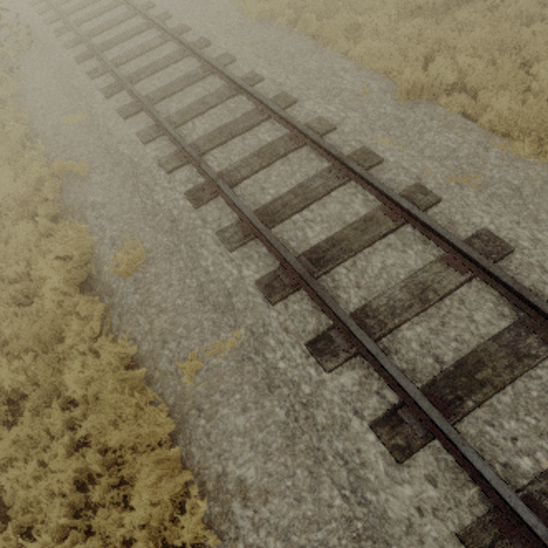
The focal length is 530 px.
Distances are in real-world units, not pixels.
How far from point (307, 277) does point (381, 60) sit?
5179 mm

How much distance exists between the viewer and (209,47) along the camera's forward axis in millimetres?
10397

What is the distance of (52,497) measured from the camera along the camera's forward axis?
595cm

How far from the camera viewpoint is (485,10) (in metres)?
9.78

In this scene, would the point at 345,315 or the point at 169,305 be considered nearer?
the point at 345,315

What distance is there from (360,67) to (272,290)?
5.10 m

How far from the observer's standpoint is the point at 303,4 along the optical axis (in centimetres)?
1100

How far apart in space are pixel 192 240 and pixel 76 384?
235 centimetres

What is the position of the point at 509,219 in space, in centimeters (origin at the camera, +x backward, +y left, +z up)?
(-658, -268, 69)

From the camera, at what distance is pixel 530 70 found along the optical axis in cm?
856

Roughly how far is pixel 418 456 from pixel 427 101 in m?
5.49

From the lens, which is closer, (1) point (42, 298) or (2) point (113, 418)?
(2) point (113, 418)

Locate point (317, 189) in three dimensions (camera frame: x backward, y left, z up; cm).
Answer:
(-726, -55, 118)

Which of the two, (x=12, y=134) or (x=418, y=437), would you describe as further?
(x=12, y=134)

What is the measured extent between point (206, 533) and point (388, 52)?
8.01m

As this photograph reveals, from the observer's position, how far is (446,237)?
6213 millimetres

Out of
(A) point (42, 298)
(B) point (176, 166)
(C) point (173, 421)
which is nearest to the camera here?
(C) point (173, 421)

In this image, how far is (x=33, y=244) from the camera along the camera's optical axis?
27.3 ft

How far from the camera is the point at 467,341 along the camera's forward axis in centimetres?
571

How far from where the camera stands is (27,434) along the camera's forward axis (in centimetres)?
662

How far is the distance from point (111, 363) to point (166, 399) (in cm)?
102

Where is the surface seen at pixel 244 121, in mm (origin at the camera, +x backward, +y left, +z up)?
(-8498, 510, 2536)

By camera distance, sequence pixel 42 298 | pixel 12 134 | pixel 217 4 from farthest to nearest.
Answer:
pixel 217 4
pixel 12 134
pixel 42 298
